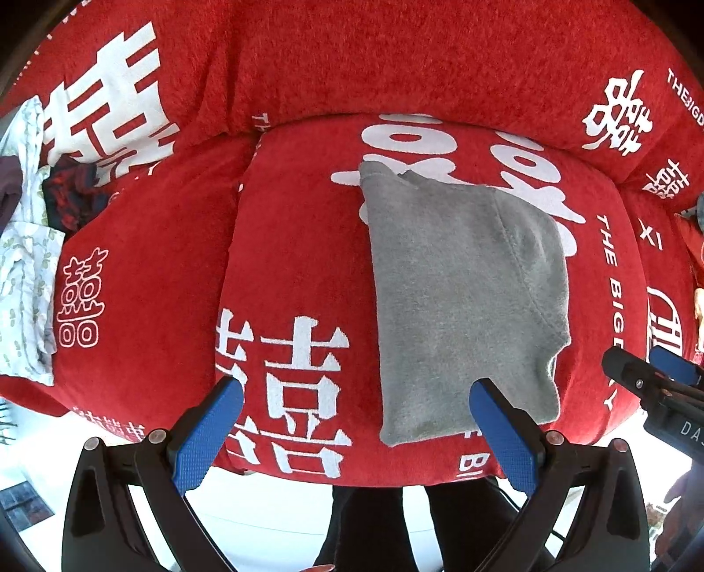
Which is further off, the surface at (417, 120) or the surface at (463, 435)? surface at (417, 120)
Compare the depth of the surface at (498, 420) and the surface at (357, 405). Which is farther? surface at (357, 405)
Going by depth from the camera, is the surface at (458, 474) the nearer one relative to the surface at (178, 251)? Yes.
